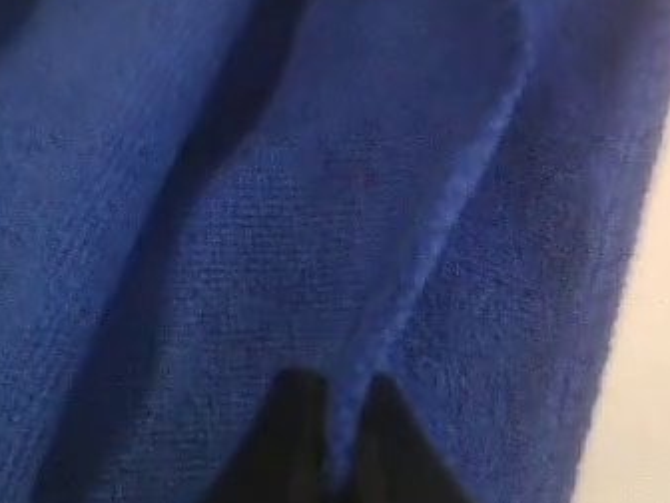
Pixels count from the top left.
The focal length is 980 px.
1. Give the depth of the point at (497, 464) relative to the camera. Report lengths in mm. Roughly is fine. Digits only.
133
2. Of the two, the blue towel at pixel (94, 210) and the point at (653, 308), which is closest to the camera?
blue towel at pixel (94, 210)
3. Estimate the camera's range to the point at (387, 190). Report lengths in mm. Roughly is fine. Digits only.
128
